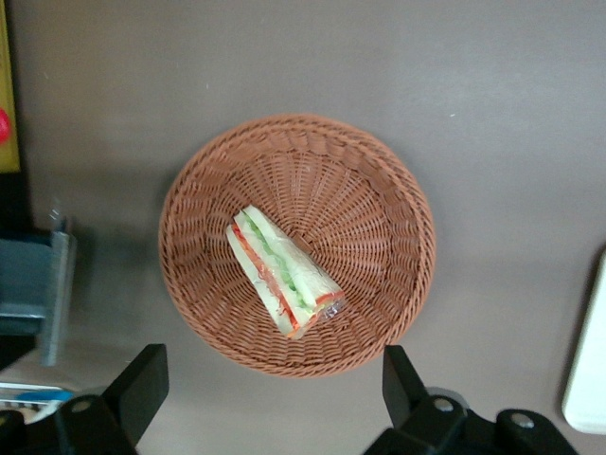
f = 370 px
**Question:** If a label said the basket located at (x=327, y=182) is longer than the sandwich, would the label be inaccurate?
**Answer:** no

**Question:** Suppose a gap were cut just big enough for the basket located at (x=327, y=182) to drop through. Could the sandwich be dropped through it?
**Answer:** yes

